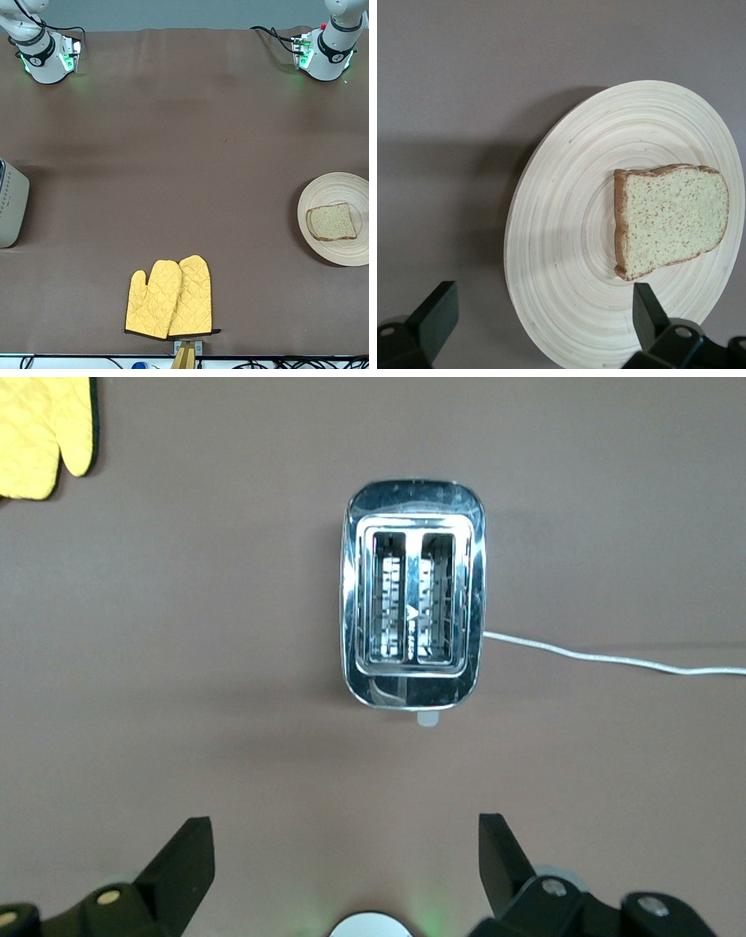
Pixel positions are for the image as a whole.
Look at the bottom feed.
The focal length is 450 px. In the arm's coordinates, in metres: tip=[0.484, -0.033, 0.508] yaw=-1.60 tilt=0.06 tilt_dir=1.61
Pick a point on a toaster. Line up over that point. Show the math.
Toaster: at (410, 609)
Spot straight below the gripper: (380, 676)
Error right in the picture ~ 0.034 m
Error up in the picture ~ 0.073 m
Picture right, in the arm's axes = (cos(yaw), sin(yaw)) = (cos(-1.60), sin(-1.60)) = (-0.029, -1.000)
Picture up, in the arm's axes = (-sin(yaw), cos(yaw)) = (1.000, -0.029)
Move = error right * picture right + error up * picture up = 0.034 * (-0.029, -1.000) + 0.073 * (1.000, -0.029) = (0.072, -0.036) m
Target = tip + move = (0.484, -0.033) + (0.072, -0.036) = (0.556, -0.069) m
Distance to move = sqrt(0.072**2 + (-0.036)**2) = 0.080 m
Already lined up (within 0.02 m)? 0.080 >= 0.02, so no
